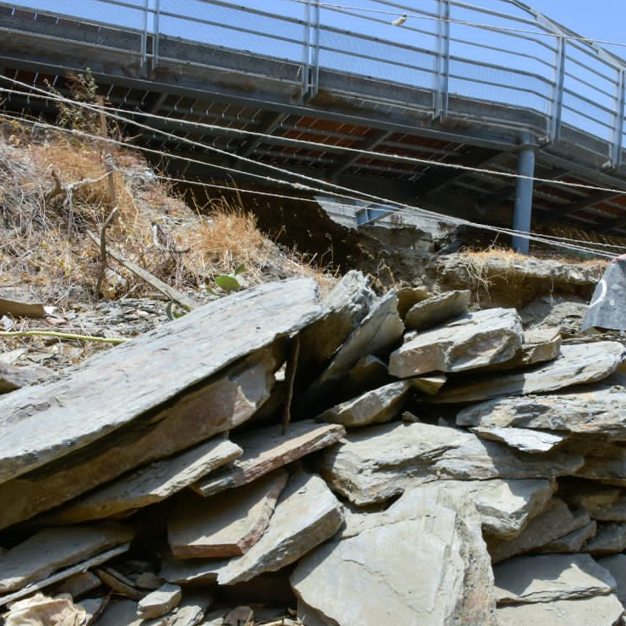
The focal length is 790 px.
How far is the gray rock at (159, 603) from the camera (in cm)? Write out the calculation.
Opposite edges: (137, 615), (181, 589)
Actual span ≈ 18.8 cm
Apparent span = sqrt((181 - 137)^2 + (615 - 589)^2) = 51 px
Distance = focal length * actual span / apparent span = 790 * 18.8 / 51 = 291.2 cm
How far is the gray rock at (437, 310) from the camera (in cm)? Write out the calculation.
Opposite edges: (404, 321), (470, 298)
Actual span ≈ 38.2 cm
Apparent span = sqrt((470 - 404)^2 + (321 - 298)^2) = 70 px
Distance = focal length * actual span / apparent span = 790 * 38.2 / 70 = 431.1 cm
